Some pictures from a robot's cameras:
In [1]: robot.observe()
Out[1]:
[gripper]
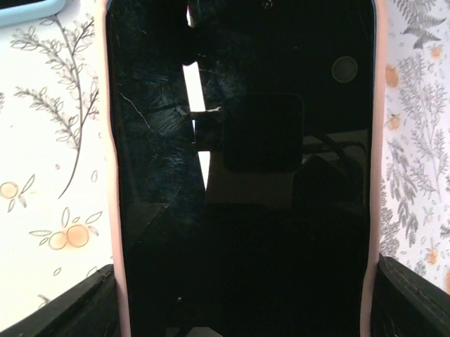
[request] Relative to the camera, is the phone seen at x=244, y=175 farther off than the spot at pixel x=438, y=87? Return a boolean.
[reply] False
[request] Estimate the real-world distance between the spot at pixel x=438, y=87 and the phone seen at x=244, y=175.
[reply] About 13.2in
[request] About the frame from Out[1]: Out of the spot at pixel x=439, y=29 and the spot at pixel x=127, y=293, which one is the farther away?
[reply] The spot at pixel x=439, y=29
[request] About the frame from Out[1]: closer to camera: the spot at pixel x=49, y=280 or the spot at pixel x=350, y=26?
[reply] The spot at pixel x=350, y=26
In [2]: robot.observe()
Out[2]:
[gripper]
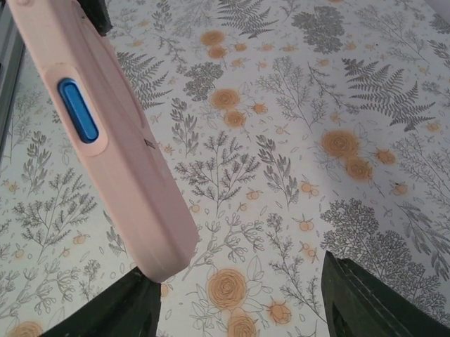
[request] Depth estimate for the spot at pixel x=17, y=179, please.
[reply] About 15.9in
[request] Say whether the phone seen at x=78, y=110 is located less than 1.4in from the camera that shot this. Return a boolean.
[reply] False
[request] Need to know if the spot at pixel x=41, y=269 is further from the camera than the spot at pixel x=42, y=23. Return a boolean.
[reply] True
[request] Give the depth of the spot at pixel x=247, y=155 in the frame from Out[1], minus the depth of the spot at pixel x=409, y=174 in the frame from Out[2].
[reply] -10.1in
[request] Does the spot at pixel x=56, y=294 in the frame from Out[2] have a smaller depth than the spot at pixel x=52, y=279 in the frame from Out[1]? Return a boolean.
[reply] False
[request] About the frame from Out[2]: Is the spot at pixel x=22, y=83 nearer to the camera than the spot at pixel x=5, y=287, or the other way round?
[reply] The spot at pixel x=5, y=287
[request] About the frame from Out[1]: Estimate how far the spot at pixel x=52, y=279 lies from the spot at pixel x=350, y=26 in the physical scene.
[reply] About 7.4in
